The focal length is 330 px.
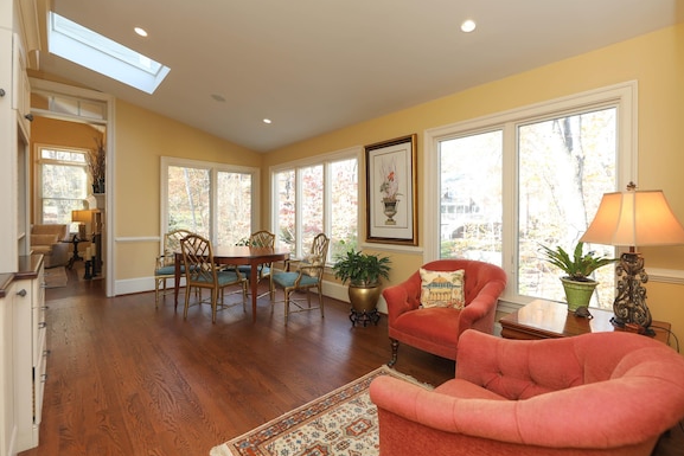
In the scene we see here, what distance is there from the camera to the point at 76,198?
8079 mm

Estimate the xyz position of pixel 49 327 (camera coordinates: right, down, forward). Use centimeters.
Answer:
(-321, 109, 370)

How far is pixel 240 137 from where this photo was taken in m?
5.78

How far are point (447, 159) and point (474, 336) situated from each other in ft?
7.46

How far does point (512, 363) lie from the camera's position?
1494 millimetres

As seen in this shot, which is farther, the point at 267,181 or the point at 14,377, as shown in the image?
the point at 267,181

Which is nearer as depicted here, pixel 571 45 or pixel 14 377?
pixel 14 377

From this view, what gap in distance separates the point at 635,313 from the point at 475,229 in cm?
154

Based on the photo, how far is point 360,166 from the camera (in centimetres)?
431

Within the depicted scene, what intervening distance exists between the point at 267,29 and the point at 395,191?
2.11 m

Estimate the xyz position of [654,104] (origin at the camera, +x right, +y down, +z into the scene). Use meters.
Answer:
(2.08, -0.82, 2.08)

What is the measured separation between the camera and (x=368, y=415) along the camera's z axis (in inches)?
81.2

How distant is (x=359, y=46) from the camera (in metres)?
2.78

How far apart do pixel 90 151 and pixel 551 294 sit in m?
9.14

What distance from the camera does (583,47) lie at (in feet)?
7.61

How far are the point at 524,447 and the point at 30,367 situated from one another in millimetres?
2338

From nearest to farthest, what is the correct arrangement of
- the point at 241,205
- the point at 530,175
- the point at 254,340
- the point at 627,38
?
the point at 627,38 → the point at 530,175 → the point at 254,340 → the point at 241,205

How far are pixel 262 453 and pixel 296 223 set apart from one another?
13.4 ft

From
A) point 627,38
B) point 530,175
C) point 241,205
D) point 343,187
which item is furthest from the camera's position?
point 241,205

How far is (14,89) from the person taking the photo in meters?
1.87

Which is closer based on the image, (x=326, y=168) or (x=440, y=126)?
(x=440, y=126)

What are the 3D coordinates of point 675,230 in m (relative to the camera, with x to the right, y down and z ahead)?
(1.72, 0.01, 1.63)

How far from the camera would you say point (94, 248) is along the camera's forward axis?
6770 mm
